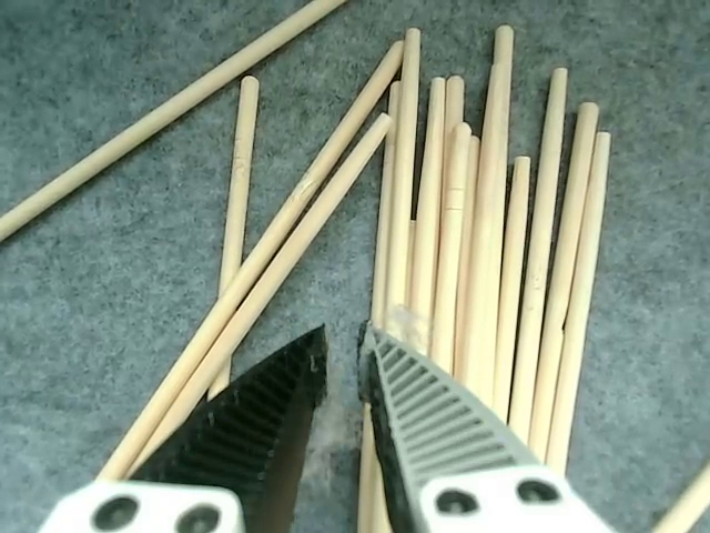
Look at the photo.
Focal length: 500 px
Estimate depth: the chopsticks at (478, 221).
(A) 14.1 centimetres
(B) 23.7 centimetres
Answer:
(A)
Using depth, how far is the chopsticks at (478, 221) from the surface at (514, 496)?
(A) 1.8 centimetres
(B) 0.8 centimetres
(C) 3.8 centimetres
(D) 8.1 centimetres
Answer:
(D)
Which one is more distant from the lens: the surface at (514, 496) or the surface at (50, 197)?
(A) the surface at (514, 496)
(B) the surface at (50, 197)
Answer:
(B)
how far between the surface at (521, 370) and the surface at (417, 144)
(A) 7.0 centimetres
(B) 3.5 centimetres
(C) 0.9 centimetres
(D) 1.8 centimetres
Answer:
(A)
i need the depth for the surface at (548, 147)
(A) 23.3 centimetres
(B) 9.3 centimetres
(C) 14.7 centimetres
(D) 5.8 centimetres
Answer:
(C)
Range to the surface at (417, 144)?
(A) 14.7 centimetres
(B) 32.2 centimetres
Answer:
(A)
Give me the range from the camera to the surface at (152, 121).
(A) 9.8 centimetres
(B) 14.5 centimetres
(C) 6.6 centimetres
(D) 4.4 centimetres
Answer:
(B)
Work out how far the surface at (214, 92) is from the camera's viewpoint.
(A) 14.9 centimetres
(B) 24.1 centimetres
Answer:
(A)
